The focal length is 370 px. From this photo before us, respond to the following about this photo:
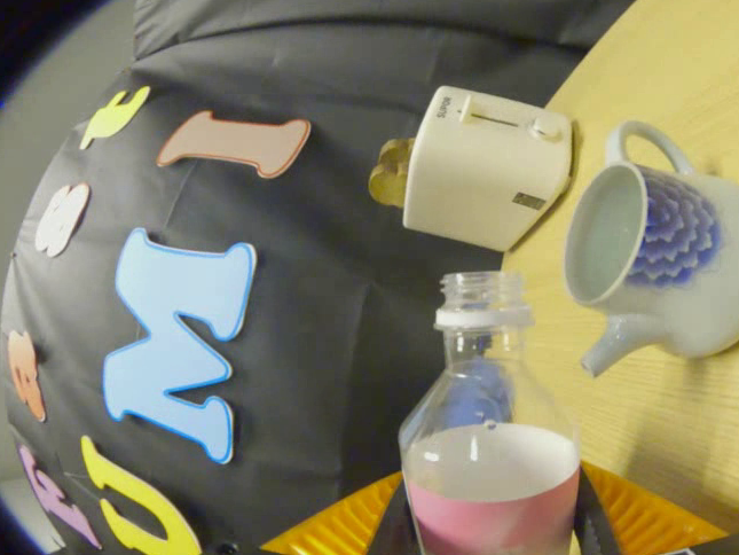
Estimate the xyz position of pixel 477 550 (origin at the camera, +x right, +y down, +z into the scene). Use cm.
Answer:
(2.6, 9.8, 8.2)

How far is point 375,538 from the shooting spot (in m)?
0.083

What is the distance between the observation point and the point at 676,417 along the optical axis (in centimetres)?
10.9

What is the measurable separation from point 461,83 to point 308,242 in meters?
0.414

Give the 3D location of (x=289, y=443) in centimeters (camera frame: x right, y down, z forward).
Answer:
(-14.2, 28.0, 51.0)

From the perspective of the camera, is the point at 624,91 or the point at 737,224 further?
the point at 624,91

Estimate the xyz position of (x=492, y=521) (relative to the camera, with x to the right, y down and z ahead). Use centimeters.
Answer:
(3.0, 8.1, 8.1)

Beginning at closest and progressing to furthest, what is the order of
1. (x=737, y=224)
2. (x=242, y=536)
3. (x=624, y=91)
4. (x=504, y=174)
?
(x=737, y=224)
(x=624, y=91)
(x=504, y=174)
(x=242, y=536)

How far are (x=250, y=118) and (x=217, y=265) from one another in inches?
12.97

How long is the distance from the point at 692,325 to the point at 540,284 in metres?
0.296

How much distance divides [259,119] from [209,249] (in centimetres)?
29.3

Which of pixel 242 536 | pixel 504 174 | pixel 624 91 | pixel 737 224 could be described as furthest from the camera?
pixel 242 536

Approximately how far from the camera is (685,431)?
100 mm

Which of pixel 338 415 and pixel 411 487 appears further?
pixel 338 415

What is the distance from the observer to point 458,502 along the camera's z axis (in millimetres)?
86

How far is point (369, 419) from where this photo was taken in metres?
0.509

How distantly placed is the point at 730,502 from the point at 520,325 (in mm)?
118

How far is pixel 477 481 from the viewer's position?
0.086 metres

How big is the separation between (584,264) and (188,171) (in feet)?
2.320

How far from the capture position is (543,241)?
384 millimetres

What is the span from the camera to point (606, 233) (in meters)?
0.119

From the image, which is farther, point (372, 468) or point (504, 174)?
point (372, 468)

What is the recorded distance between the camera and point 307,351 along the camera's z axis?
0.535 metres
